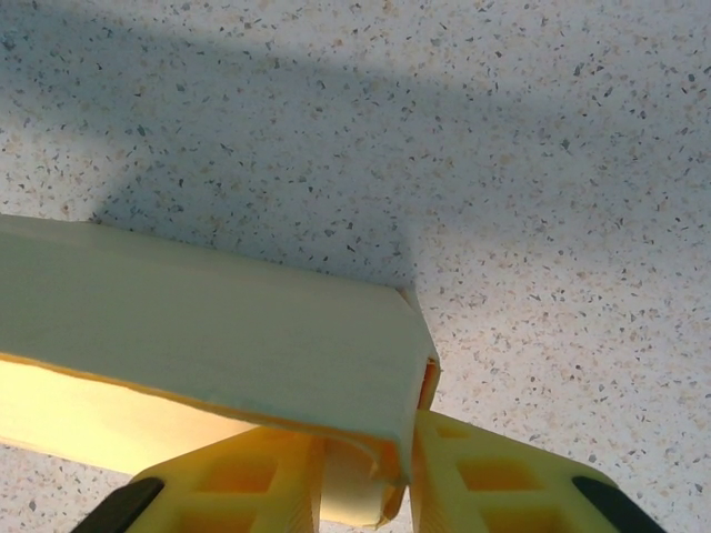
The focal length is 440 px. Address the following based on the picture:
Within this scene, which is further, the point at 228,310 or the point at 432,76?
the point at 432,76

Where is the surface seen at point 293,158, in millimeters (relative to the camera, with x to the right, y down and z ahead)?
(-28, -51, 195)

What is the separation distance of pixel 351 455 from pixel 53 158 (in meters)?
0.204

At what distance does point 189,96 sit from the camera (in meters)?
0.195

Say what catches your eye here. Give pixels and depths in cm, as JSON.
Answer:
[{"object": "box", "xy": [200, 322], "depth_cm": 9.8}]

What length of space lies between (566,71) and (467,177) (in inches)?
2.42

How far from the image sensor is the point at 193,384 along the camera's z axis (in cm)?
7.8

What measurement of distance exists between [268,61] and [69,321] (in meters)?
0.146

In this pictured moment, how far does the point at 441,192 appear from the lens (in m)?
0.193

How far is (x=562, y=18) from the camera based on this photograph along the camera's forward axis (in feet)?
0.606

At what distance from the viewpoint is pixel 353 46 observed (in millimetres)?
190

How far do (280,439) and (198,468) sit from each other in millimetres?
14

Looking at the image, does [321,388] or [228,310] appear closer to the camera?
[321,388]

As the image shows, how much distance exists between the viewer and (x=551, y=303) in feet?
0.640

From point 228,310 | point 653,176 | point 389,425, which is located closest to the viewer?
point 389,425

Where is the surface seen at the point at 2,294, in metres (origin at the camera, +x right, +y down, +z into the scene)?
(-0.080, 0.005, 0.098)

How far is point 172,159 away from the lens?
0.647ft

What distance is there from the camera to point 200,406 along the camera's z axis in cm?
7.5
